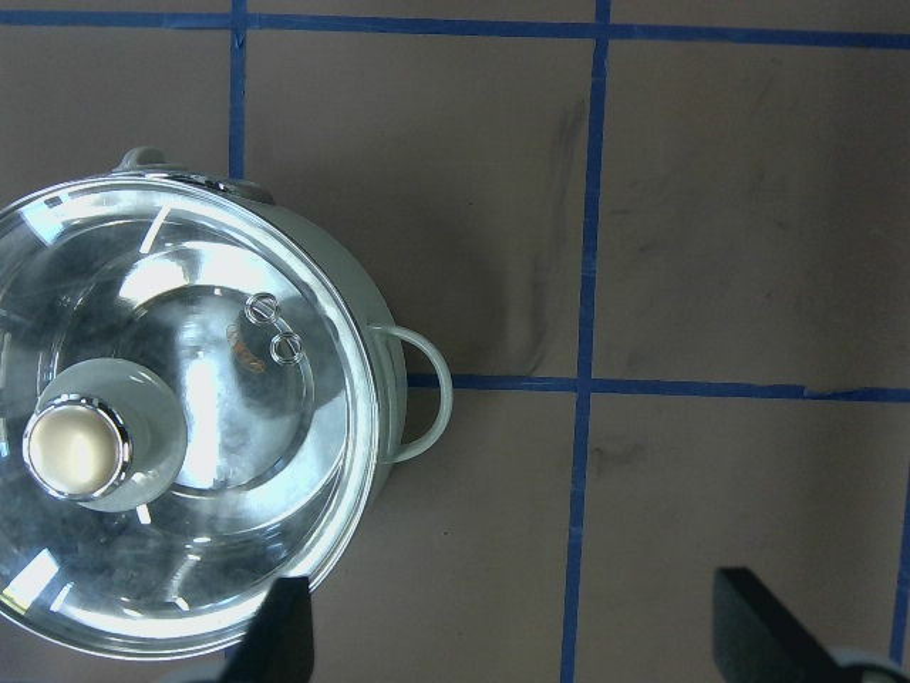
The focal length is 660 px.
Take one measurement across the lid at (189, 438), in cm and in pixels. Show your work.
Actual span: about 23.3 cm
Edges: (189, 185), (189, 655)
Span in pixels = 655 - 185 = 470 px
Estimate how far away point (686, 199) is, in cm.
44.5
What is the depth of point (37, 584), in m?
0.337
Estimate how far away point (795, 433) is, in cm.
45.8
